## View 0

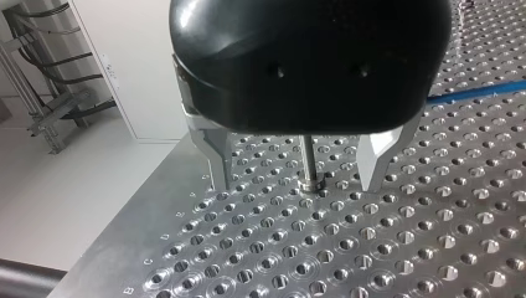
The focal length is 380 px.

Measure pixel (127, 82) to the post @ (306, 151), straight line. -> Approximately 59.4 inches
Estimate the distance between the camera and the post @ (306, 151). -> Approximately 9.4 inches
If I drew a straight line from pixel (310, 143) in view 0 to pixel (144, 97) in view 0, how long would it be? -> Approximately 59.3 inches
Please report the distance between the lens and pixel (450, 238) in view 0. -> Approximately 7.9 inches
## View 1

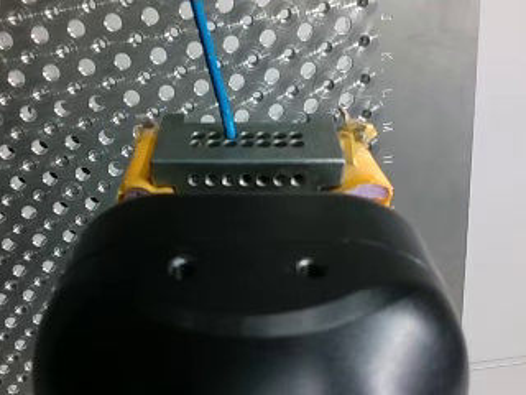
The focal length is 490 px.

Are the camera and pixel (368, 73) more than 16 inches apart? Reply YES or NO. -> NO
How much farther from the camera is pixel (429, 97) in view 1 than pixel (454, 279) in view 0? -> 4.3 inches
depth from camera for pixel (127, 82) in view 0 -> Approximately 62.4 inches
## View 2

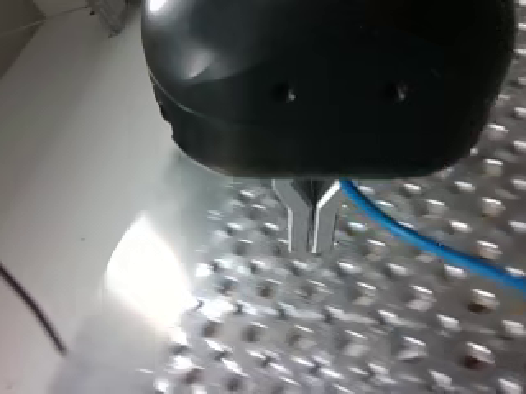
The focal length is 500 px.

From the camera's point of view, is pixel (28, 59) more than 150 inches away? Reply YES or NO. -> NO
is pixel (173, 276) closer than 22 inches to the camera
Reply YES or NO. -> YES
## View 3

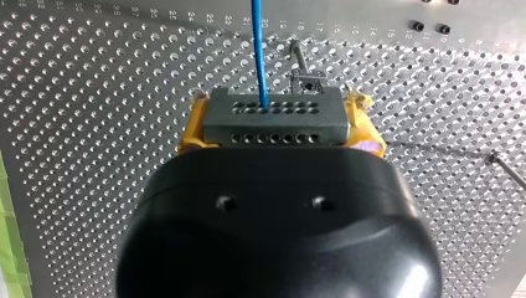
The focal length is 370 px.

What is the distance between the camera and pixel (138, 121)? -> Approximately 18.4 inches
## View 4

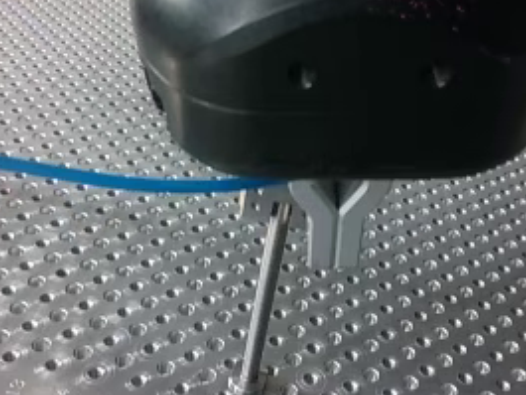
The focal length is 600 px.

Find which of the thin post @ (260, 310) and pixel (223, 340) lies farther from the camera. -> Pixel (223, 340)
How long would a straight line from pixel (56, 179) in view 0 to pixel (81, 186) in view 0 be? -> Approximately 6.9 inches
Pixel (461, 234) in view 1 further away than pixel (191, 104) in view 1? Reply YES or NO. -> YES
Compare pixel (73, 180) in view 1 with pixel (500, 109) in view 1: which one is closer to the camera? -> Pixel (73, 180) in view 1
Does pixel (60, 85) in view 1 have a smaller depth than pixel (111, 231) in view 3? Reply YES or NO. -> YES
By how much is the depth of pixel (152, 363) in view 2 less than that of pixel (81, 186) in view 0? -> 55.2 inches
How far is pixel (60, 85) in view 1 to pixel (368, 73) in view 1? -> Approximately 6.8 inches
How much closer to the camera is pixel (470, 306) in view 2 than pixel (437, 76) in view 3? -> 10.6 inches
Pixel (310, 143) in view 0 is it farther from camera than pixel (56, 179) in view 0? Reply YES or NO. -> NO
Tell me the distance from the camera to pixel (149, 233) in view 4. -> Approximately 14.6 inches
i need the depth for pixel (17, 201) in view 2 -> Approximately 67.3 inches
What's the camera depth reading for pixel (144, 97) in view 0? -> Approximately 63.7 inches
